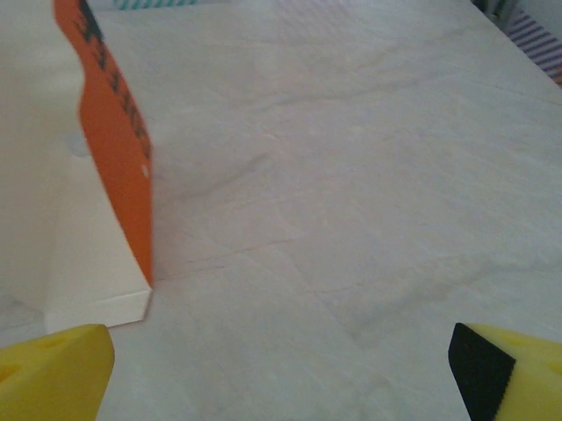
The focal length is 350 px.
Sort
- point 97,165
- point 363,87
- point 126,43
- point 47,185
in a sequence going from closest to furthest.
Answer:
point 97,165
point 47,185
point 363,87
point 126,43

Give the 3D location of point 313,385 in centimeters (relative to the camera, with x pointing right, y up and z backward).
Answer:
(1.6, -7.5, -14.8)

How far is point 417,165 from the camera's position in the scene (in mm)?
224

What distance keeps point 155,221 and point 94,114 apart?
7.1 cm

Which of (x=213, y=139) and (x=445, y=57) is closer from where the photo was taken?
(x=213, y=139)

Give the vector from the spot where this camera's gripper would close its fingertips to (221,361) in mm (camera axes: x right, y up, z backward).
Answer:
(-26, -33, -63)

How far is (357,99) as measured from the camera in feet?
0.874

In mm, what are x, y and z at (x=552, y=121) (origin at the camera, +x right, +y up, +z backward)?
(199, 65, -246)

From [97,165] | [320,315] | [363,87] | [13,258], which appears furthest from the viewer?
[363,87]

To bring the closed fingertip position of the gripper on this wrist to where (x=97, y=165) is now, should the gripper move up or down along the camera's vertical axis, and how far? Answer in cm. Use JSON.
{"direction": "up", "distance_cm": 5.5}

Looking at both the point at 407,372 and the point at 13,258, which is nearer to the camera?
the point at 407,372

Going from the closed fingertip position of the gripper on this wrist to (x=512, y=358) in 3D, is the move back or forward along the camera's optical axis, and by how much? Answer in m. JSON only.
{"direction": "back", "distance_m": 0.023}

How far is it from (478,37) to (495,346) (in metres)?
0.341

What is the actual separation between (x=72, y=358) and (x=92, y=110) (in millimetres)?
114

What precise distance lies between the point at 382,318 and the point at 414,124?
0.488ft

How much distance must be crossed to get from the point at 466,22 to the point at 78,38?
34.9cm

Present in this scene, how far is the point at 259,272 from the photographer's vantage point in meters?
0.181

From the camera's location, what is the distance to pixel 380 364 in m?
0.153

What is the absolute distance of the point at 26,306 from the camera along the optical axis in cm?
17.3

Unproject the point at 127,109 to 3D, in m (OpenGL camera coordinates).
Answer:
(-0.084, 0.058, -0.193)

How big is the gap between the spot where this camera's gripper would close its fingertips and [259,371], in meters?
0.070

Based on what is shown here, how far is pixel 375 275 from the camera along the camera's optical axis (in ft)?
0.585

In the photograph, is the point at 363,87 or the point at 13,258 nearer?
the point at 13,258

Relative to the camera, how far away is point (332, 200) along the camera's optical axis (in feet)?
0.685

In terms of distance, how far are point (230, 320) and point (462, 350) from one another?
0.349 ft

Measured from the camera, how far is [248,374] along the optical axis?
0.498 feet

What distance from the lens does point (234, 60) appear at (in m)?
0.303
